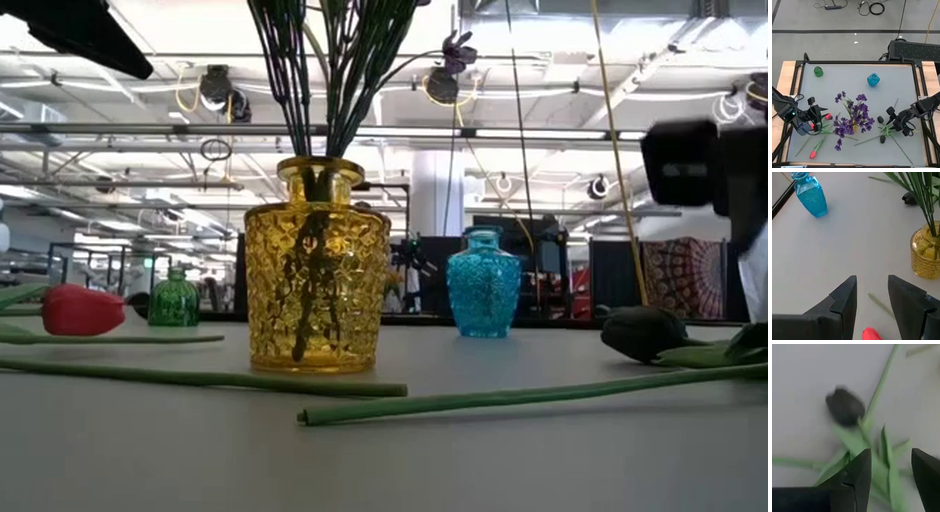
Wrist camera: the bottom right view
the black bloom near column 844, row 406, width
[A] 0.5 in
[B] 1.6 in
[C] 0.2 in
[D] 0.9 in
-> B
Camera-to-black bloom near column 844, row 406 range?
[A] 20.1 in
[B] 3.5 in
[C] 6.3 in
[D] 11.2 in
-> C
